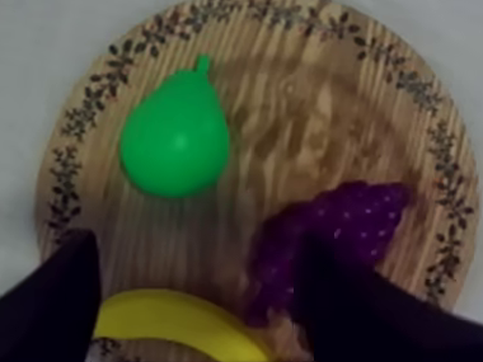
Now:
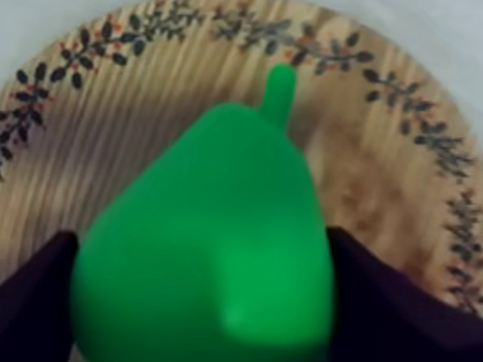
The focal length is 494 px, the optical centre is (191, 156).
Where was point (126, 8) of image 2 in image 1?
[187, 1]
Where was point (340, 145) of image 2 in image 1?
[342, 91]
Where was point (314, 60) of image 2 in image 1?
[318, 32]
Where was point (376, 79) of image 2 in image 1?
[363, 43]
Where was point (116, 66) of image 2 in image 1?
[182, 41]
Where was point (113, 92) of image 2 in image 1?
[180, 58]
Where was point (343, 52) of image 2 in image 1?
[338, 26]
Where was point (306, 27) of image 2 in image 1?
[311, 10]
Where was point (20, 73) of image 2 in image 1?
[112, 47]
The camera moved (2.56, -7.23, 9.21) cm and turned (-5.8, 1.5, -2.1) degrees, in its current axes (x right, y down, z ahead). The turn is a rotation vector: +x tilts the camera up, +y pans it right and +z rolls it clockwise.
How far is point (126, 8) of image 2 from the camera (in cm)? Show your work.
In image 1: (187, 1)
Lens distortion: too large to triangulate
Depth by eye ≈ 23.9 cm
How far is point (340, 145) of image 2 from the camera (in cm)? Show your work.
In image 1: (342, 91)
Lens distortion: too large to triangulate
Depth by eye ≈ 24.9 cm
